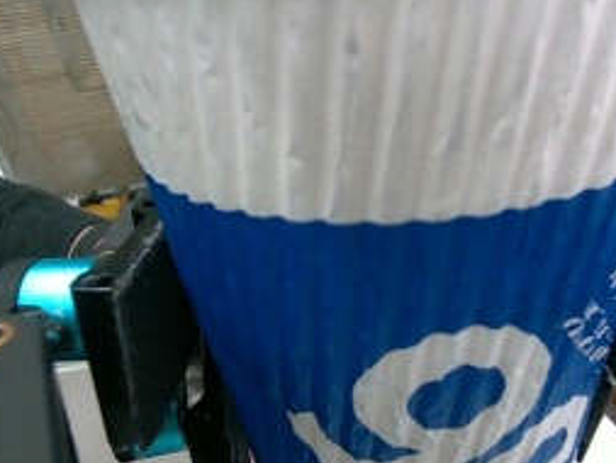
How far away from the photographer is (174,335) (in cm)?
8.2

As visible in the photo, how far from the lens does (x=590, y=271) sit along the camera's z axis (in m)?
0.063

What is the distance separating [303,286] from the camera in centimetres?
6.1

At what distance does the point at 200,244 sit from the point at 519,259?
0.038m

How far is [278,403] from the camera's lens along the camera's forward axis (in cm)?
7.6

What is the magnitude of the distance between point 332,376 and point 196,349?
0.097ft

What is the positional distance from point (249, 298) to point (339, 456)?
1.19 inches

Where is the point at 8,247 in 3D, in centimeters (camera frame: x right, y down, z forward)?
(-17.5, 1.0, 32.2)

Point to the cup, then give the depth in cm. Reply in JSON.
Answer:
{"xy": [400, 259], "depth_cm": 5.8}

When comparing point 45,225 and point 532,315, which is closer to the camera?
point 532,315

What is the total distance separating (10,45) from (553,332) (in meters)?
2.550

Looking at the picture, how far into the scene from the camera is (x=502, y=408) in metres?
0.071

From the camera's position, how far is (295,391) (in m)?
0.073

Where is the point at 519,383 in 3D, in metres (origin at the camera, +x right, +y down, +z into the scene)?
(0.029, 0.021, 0.069)

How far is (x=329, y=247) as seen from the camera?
0.058m

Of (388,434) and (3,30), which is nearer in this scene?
(388,434)

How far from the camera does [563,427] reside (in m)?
0.079

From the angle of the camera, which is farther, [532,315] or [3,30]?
[3,30]
